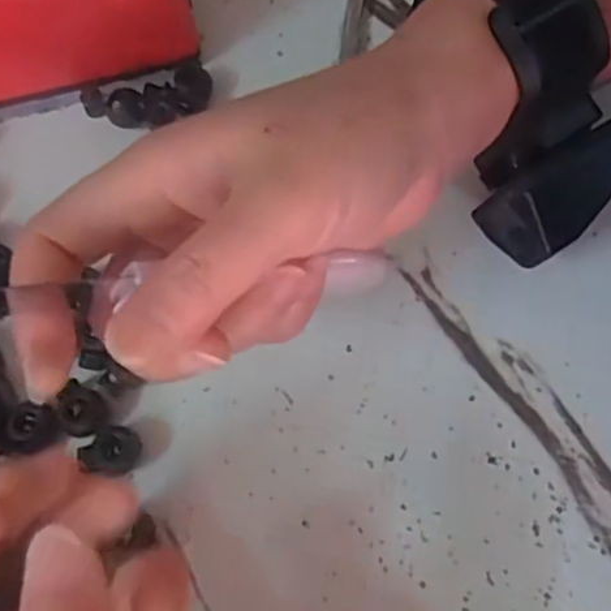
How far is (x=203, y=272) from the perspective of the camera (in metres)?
0.183

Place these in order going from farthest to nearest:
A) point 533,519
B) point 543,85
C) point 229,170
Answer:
point 533,519 → point 543,85 → point 229,170

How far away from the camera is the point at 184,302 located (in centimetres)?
18.3

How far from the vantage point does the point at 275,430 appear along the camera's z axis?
267 millimetres

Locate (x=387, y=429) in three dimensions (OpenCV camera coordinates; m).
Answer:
(0.028, 0.041, 0.266)

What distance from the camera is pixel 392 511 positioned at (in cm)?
25.8

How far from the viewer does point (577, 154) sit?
0.252 meters

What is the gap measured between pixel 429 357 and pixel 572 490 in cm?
6.2

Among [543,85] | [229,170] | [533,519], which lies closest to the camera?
[229,170]

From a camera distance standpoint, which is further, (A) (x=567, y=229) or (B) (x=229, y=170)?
(A) (x=567, y=229)

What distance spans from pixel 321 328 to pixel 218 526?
0.073m

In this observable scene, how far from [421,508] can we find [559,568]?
46 mm

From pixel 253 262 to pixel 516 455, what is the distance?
12.6 cm

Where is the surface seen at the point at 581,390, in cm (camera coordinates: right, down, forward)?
(9.5, 2.8, 26.8)

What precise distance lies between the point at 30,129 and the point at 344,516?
19.2 centimetres

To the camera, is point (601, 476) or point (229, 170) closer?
point (229, 170)

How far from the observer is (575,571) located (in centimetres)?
25.1

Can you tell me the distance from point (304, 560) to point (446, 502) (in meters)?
0.049

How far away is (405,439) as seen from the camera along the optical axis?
265 millimetres

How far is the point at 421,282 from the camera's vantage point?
11.12 inches

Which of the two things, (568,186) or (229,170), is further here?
(568,186)

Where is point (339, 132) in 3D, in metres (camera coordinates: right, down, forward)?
(0.009, -0.043, 0.188)

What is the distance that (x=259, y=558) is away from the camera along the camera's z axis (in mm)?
254
